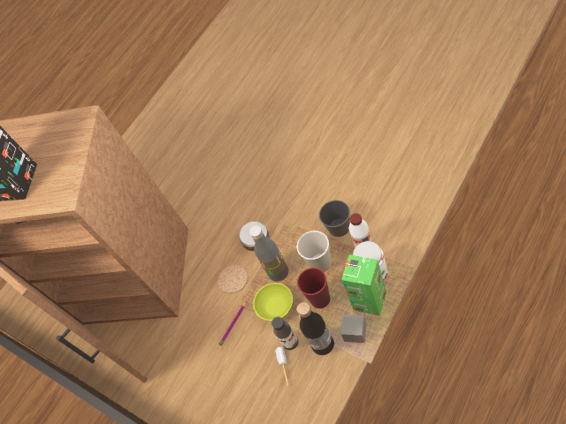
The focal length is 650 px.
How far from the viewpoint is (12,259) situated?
1593 mm

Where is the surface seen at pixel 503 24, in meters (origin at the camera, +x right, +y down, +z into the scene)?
(0.711, -0.606, 2.093)

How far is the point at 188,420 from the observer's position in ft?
5.429

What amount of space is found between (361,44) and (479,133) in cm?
55.3

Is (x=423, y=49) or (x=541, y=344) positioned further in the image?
(x=541, y=344)

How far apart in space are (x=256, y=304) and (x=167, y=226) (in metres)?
0.334

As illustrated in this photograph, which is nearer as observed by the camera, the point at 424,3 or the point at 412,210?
the point at 412,210

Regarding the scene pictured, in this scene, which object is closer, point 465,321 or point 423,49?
point 423,49

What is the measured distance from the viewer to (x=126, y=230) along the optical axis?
1.568 m

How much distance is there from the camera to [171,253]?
5.975ft

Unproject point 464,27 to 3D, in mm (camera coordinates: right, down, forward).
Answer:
(595, -604, 2126)

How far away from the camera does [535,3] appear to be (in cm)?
210.5

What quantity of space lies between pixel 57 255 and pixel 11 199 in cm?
29.0

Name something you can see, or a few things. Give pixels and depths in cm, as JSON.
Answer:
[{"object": "bottle", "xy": [269, 255], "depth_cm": 168.4}, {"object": "cup", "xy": [315, 248], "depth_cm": 179.0}]

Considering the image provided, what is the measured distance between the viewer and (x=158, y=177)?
2111 mm

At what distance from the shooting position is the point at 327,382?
1.617 metres

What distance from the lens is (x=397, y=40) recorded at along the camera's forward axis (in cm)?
217.1

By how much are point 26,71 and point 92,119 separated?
287.1cm
